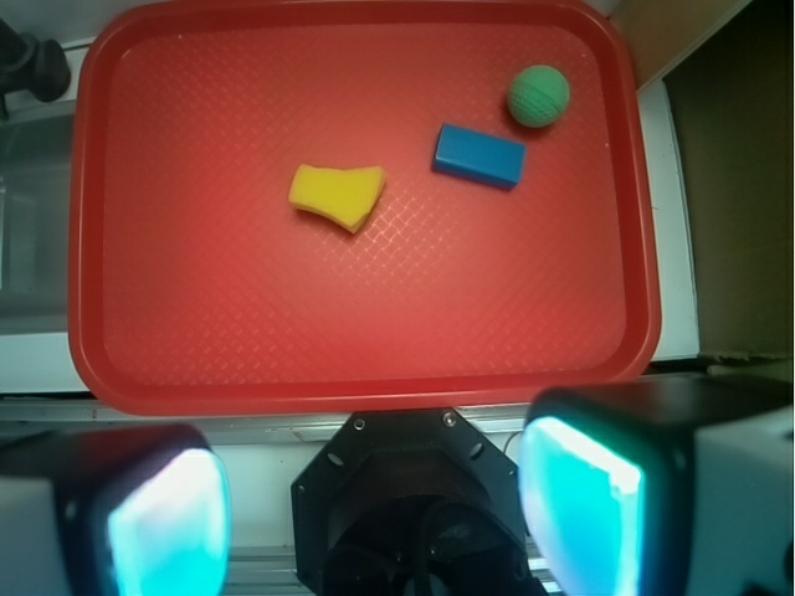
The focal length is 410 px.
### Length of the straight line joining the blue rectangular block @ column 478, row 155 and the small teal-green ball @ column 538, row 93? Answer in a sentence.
I get 5.6 centimeters.

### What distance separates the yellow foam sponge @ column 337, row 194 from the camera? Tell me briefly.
Approximately 27.0 centimeters.

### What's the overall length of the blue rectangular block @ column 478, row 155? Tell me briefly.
6.1 centimeters, roughly.

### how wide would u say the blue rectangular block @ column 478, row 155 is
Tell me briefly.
Looks like 3.3 centimeters.

